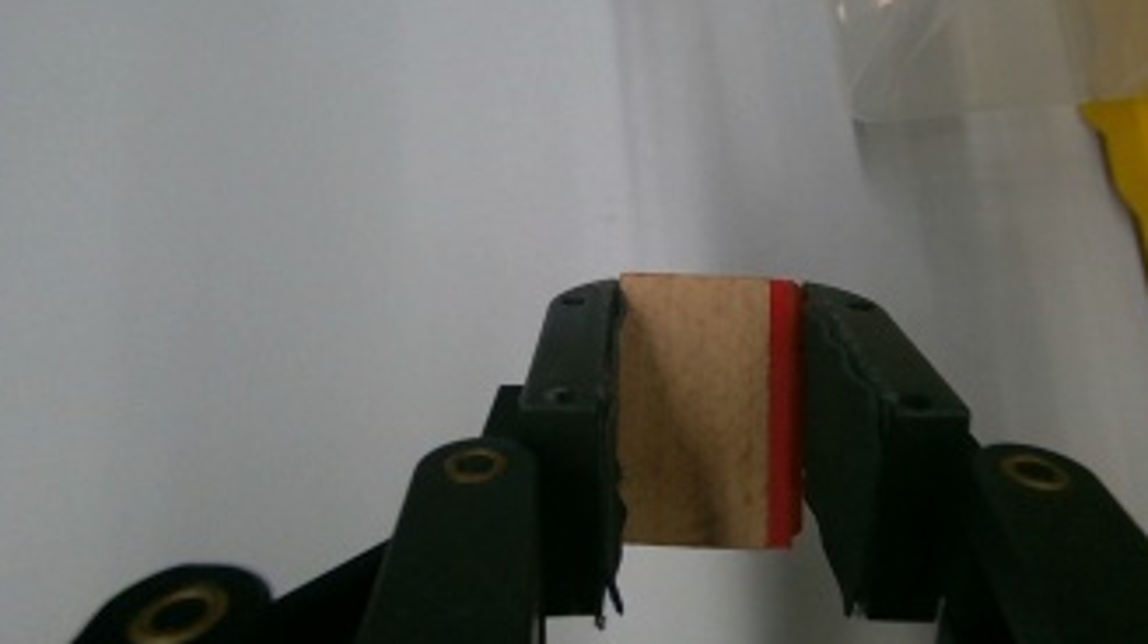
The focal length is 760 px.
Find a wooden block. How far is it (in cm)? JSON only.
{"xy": [705, 404], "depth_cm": 8.5}
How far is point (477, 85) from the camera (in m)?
0.21
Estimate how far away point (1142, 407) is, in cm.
20.0
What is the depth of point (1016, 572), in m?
0.05
